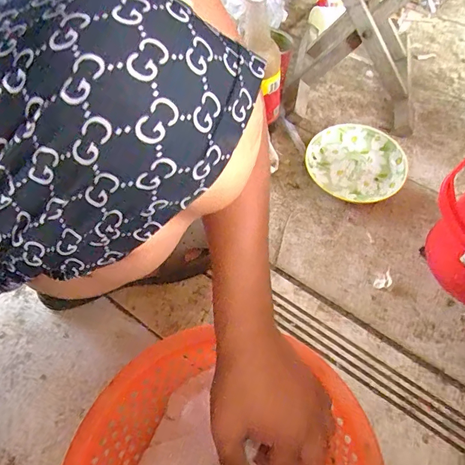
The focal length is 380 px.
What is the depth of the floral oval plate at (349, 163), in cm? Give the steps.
Opposite edges: (304, 163), (408, 163)
Real size ≈ 18.8 cm
Size in the image = 408 − 304 = 104 px
Distance = focal length × real size ÷ size in the image = 380 × 18.8 ÷ 104 = 68.7 cm
